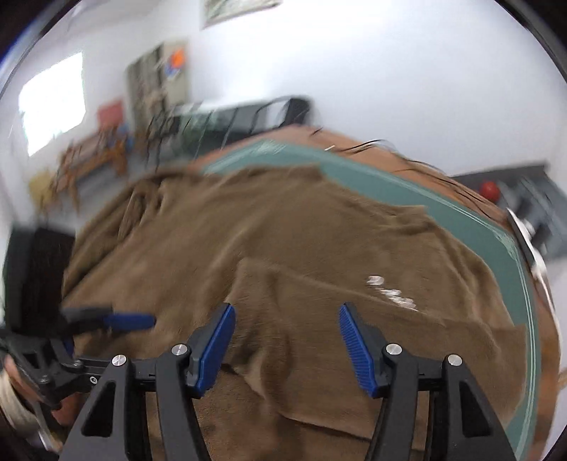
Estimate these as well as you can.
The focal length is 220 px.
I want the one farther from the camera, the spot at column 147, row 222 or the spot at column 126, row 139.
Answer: spot at column 126, row 139
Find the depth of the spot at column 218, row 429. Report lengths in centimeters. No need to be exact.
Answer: 11
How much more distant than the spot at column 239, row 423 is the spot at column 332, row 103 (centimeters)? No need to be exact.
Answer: 153
